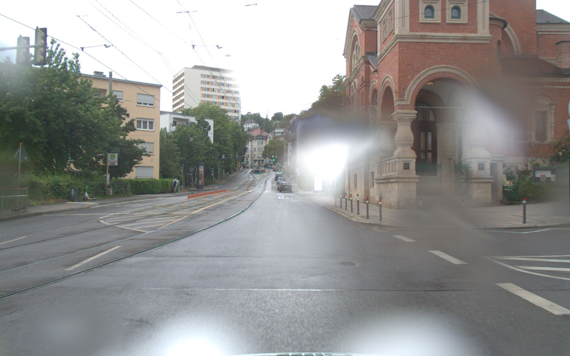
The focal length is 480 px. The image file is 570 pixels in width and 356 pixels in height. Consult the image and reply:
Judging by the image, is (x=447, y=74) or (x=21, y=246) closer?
(x=21, y=246)

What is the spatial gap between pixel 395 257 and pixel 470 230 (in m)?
4.89

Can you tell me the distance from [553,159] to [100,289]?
23.4 m

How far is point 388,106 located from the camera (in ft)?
87.1

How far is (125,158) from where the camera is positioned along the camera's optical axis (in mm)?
43002

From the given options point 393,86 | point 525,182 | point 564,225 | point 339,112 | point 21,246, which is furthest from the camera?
point 339,112

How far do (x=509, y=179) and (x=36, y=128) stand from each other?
1186 inches

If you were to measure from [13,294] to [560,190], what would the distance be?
71.6 feet

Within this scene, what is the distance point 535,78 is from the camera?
89.7ft

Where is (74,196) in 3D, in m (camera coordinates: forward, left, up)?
(31.60, 14.22, -1.34)

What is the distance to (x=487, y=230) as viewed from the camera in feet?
43.6

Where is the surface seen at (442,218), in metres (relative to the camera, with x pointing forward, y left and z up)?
(17.18, -5.47, -1.48)

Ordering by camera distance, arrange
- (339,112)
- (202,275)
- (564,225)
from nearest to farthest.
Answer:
(202,275), (564,225), (339,112)

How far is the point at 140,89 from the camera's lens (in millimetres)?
57351

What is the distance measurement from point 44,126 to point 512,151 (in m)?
30.2

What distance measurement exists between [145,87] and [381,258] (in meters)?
53.8

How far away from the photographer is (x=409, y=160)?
75.3 ft

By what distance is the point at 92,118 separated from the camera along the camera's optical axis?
33233 millimetres

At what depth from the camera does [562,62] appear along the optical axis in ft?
91.1

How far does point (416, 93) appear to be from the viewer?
27168 millimetres

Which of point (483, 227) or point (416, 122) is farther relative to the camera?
point (416, 122)

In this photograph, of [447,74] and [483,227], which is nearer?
[483,227]

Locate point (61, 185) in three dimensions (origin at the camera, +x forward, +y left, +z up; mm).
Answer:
(30313, 14441, -622)
